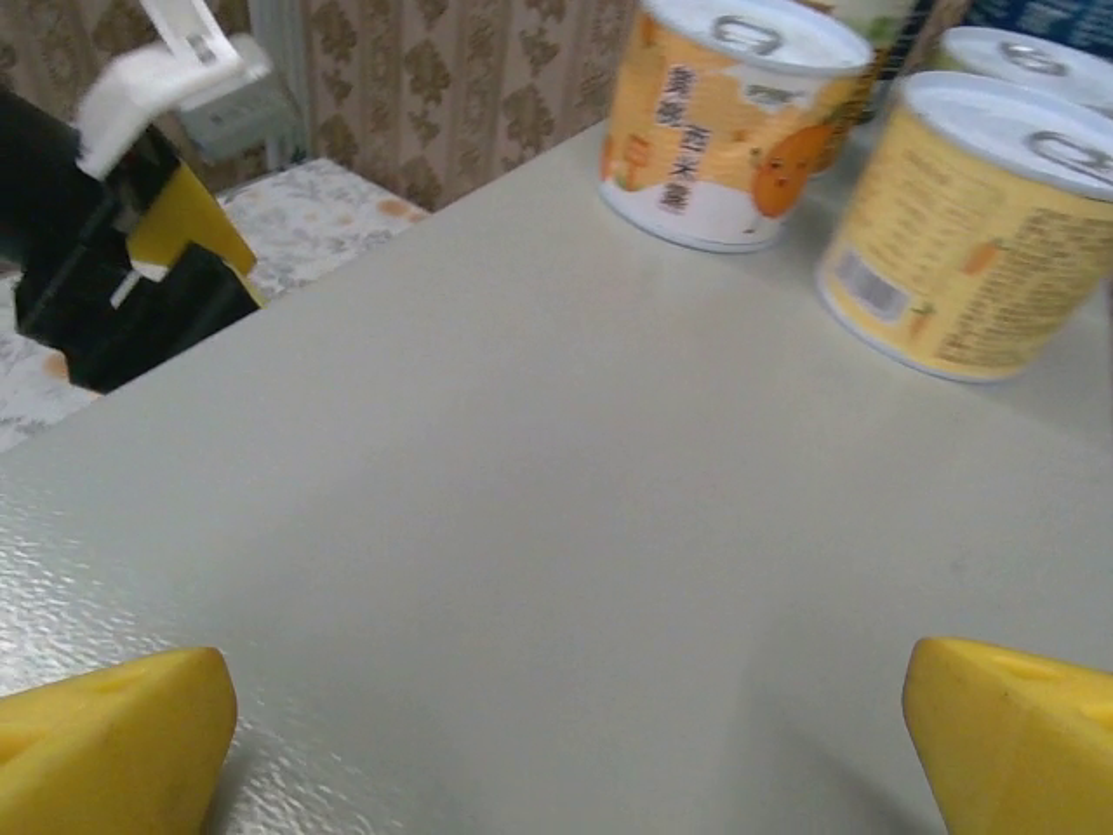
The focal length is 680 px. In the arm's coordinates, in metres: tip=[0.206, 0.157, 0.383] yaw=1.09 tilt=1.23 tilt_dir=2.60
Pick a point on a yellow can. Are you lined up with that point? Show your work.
Yellow can: pixel (971, 244)
Spot straight below the gripper: (544, 738)
Offset right in the picture ≈ 0.106 m
Offset up in the picture ≈ 0.114 m
Picture right, in the arm's axes = (cos(yaw), sin(yaw)) = (cos(1.09), sin(1.09)) = (0.462, 0.887)
Picture up, in the arm's axes = (-sin(yaw), cos(yaw)) = (-0.887, 0.462)
Move = offset right × picture right + offset up × picture up = 0.106 × (0.462, 0.887) + 0.114 × (-0.887, 0.462) = (-0.052, 0.147) m
Target = tip + move = (0.206, 0.157) + (-0.052, 0.147) = (0.154, 0.304) m
Length of the move = √((-0.052)² + 0.147²) = 0.156 m
Lined up (within 0.02 m)? 0.156 ≥ 0.02, so no
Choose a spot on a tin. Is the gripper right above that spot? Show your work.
Tin: pixel (1061, 70)
Spot straight below the gripper: (544, 738)
Offset right in the picture ≈ 0.178 m
Offset up in the picture ≈ 0.217 m
Picture right, in the arm's axes = (cos(yaw), sin(yaw)) = (cos(1.09), sin(1.09)) = (0.462, 0.887)
Picture up, in the arm's axes = (-sin(yaw), cos(yaw)) = (-0.887, 0.462)
Move = offset right × picture right + offset up × picture up = 0.178 × (0.462, 0.887) + 0.217 × (-0.887, 0.462) = (-0.110, 0.258) m
Target = tip + move = (0.206, 0.157) + (-0.110, 0.258) = (0.096, 0.415) m
Length of the move = √((-0.110)² + 0.258²) = 0.280 m
Lined up (within 0.02 m)? 0.280 ≥ 0.02, so no
